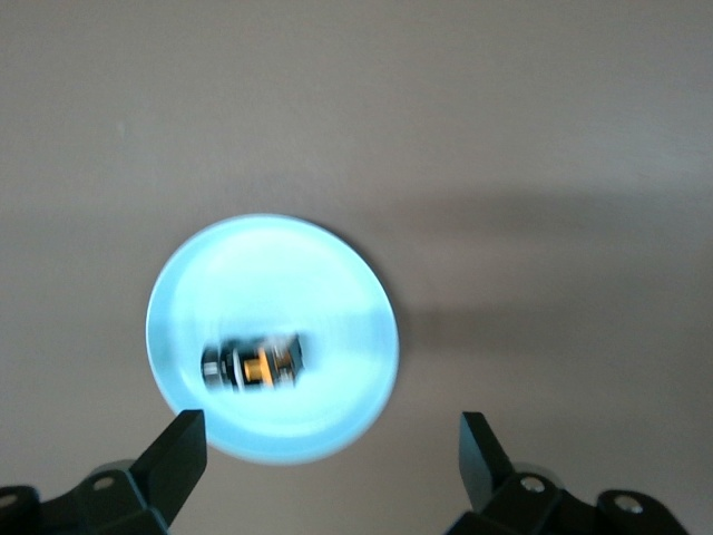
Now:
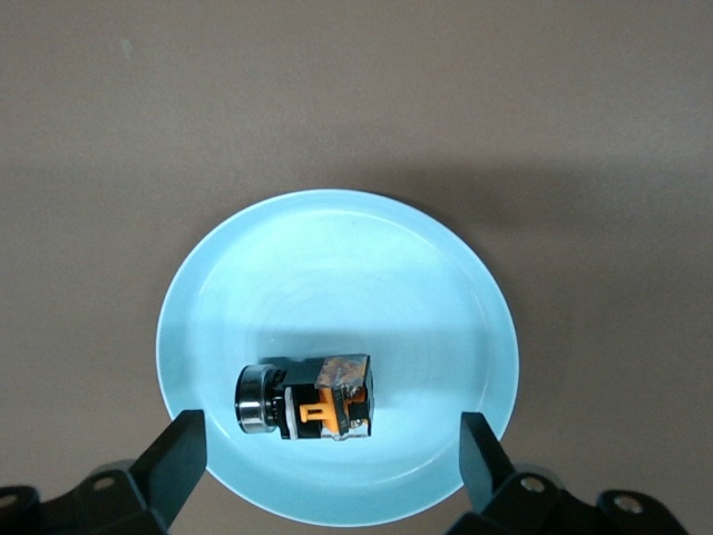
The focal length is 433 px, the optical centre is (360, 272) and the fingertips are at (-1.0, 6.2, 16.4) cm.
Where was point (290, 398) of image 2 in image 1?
[237, 361]
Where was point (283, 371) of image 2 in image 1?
[233, 344]
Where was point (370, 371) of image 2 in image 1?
[298, 343]
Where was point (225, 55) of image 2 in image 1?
[189, 130]
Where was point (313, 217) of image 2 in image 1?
[250, 236]
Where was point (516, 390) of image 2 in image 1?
[397, 352]
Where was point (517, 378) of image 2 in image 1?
[397, 343]
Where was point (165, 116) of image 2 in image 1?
[149, 173]
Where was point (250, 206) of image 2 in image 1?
[205, 230]
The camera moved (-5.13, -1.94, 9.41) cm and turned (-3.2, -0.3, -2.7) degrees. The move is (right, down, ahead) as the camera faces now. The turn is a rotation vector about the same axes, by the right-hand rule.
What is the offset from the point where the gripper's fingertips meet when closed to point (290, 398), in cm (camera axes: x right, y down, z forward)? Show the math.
In image 1: (237, 361)
Lens distortion: small
With the camera's turn undone = (237, 361) rotated by (3.2, 0.3, 2.7) degrees = (237, 330)
Parallax in y = 330 - 398 = -68 px
Pixels from centre = 330 - 272 = 58 px
Depth = (focal length * move down - pixels from centre * move ahead) / parallax = (433 * (-1.94) - 58 * 9.41) / (-68) = (-840.02 - 545.78) / (-68) = -1385.8 / (-68) = 20.4 cm
Right of the camera = (x - centre x) * depth / focal length = (290 - 360) * 20.4 / 433 = -3.3 cm
Down from the camera = (y - centre y) * depth / focal length = (398 - 272) * 20.4 / 433 = 5.9 cm
Offset = (right, down, depth) - fingertips = (-3.3, 5.9, 20.4) - (-1.0, 6.2, 16.4) = (-2.3, -0.3, 4.0) cm
If I closed now, would that point be between the fingertips? no
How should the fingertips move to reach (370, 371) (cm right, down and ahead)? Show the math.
In image 1: (298, 343)
Lens distortion: small
With the camera's turn undone = (298, 343) rotated by (3.2, 0.3, 2.7) degrees = (298, 315)
Parallax in x = 298 - 370 = -72 px
Pixels from centre = 298 - 360 = -62 px
Depth = (focal length * move right - pixels from centre * move ahead) / parallax = (433 * (-5.13) - (-62) * 9.41) / (-72) = (-2221.29 - (-583.42)) / (-72) = -1637.87 / (-72) = 22.7 cm
Right of the camera = (x - centre x) * depth / focal length = (370 - 360) * 22.7 / 433 = 0.5 cm
Down from the camera = (y - centre y) * depth / focal length = (371 - 272) * 22.7 / 433 = 5.2 cm
Offset = (right, down, depth) - fingertips = (0.5, 5.2, 22.7) - (-1.0, 6.2, 16.4) = (1.5, -1.0, 6.3) cm
If I closed now, would that point be between the fingertips? no
